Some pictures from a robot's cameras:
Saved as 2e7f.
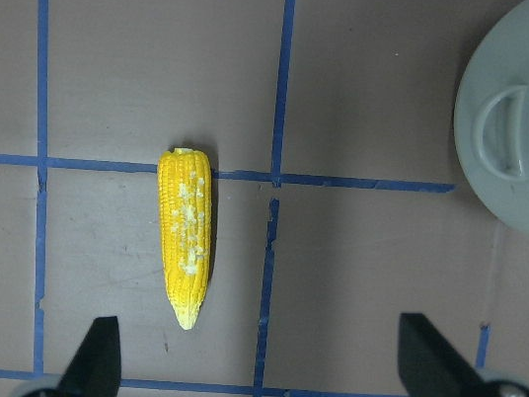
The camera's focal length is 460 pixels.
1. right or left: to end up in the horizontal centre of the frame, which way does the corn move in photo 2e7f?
right
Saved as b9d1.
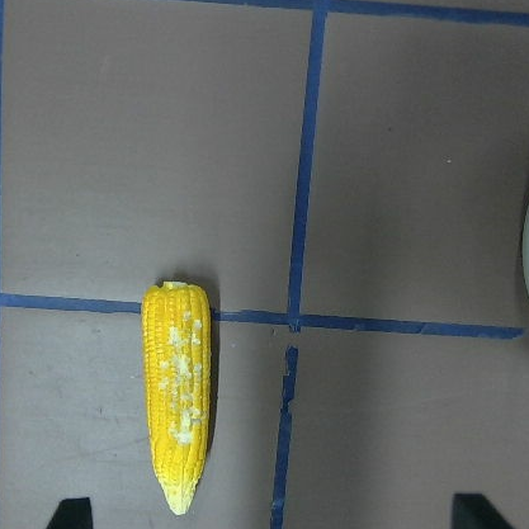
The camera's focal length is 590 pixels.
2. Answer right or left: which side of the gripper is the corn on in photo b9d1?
left
